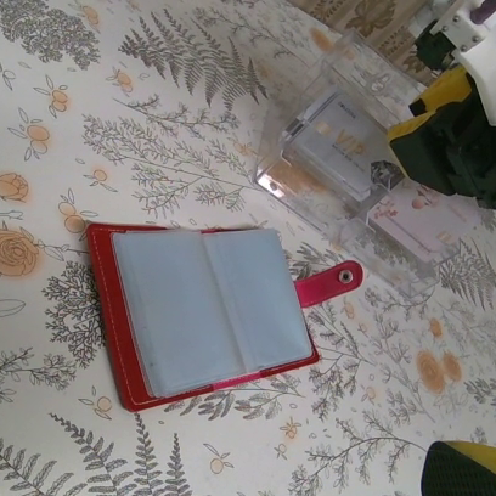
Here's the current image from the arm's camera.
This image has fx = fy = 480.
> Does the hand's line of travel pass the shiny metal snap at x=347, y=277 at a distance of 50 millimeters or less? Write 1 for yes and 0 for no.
0
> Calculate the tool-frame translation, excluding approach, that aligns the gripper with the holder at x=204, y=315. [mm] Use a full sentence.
Aligning the claw with the holder at x=204, y=315 in the gripper frame takes 10 millimeters right and 63 millimeters down.
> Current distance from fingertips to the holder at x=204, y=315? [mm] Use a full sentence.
Measured from the fingertips, the holder at x=204, y=315 is 189 millimeters away.
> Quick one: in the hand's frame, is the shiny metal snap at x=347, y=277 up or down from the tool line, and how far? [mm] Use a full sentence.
The up/down move of the end effector in its own frame that lines it up with the shiny metal snap at x=347, y=277 is 66 millimeters down.
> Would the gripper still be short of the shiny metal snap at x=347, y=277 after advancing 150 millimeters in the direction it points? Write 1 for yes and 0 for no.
1
